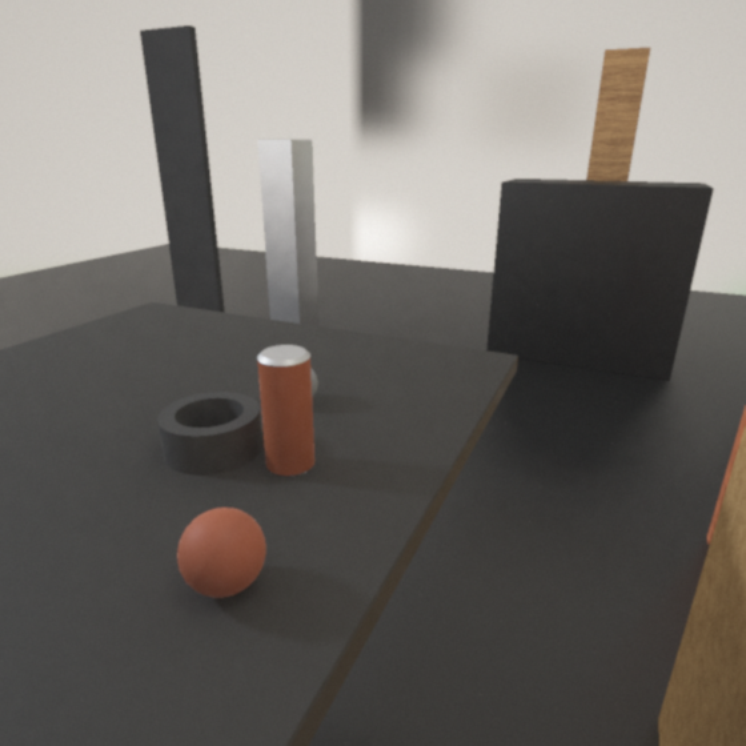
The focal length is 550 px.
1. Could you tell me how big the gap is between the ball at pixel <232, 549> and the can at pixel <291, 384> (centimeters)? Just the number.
12.0
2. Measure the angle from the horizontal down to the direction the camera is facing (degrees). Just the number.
22
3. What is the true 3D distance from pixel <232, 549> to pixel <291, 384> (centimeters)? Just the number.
18.5
